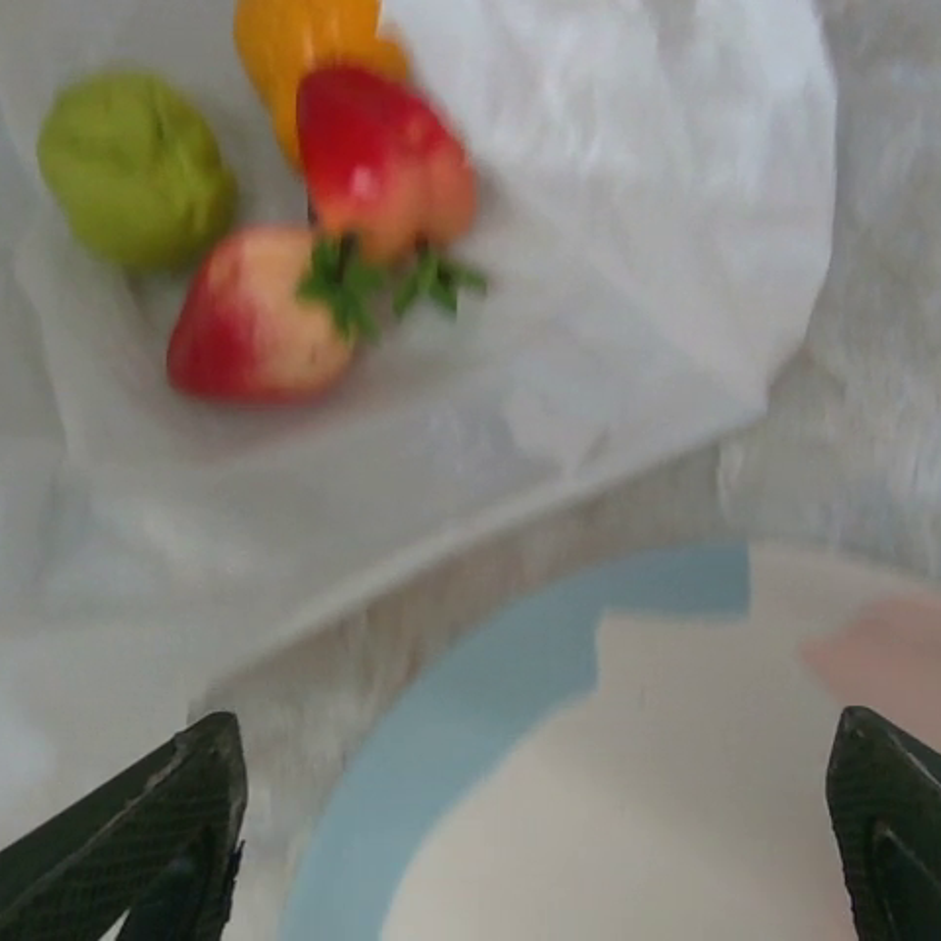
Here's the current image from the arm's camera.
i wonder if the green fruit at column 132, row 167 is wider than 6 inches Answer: no
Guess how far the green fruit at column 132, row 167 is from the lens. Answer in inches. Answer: 10.3 inches
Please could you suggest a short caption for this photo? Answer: Gripper above colourful fruit and a round item
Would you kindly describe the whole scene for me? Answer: Several pieces of what looks like toy fruit rest on a thin, whitish, crinkled sheet or bag in the upper left. Below it, part of a round, pale item with a blue edge and a pink patch lies on a mottled grey surface. Two dark gripper fingers reach in from the bottom corners.
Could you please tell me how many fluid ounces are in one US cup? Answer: 8 US fluid ounces
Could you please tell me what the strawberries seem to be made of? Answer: They look like artificial strawberries, probably made of plastic or foam.
